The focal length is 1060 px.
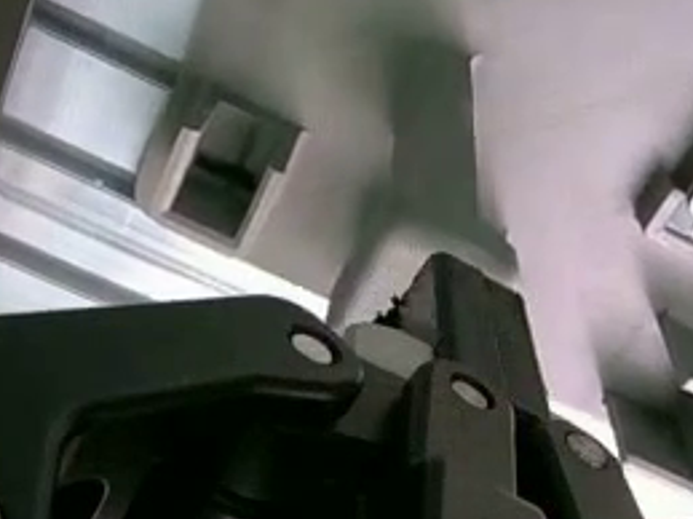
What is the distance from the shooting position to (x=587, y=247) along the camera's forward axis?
33.5cm

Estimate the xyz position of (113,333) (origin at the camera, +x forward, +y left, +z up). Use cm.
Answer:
(10.4, 2.3, -0.7)

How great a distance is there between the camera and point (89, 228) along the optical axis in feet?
1.154

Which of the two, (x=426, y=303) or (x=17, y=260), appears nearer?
(x=426, y=303)

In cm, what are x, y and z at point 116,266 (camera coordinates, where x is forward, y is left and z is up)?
(35.7, 7.6, -0.3)

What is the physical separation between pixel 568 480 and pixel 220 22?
0.227 meters

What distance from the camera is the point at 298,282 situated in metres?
0.349

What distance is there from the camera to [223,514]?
0.360 feet

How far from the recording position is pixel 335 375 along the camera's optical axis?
0.375 feet

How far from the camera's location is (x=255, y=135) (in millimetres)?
317

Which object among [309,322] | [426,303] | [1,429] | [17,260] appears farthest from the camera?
[17,260]

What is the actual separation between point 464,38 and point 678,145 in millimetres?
72

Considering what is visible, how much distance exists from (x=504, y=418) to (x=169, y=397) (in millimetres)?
41

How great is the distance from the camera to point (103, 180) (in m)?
0.345

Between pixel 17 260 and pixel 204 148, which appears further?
pixel 17 260

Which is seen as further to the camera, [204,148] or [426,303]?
[204,148]

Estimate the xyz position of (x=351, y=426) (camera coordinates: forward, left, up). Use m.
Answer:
(0.115, -0.001, -0.018)

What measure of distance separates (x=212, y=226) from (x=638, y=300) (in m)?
0.140

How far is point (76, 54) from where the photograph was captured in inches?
12.91

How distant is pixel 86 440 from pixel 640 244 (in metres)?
0.268

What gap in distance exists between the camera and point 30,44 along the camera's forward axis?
12.88 inches

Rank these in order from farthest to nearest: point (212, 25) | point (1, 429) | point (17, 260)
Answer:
point (17, 260) → point (212, 25) → point (1, 429)

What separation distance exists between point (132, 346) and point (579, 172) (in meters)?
0.243
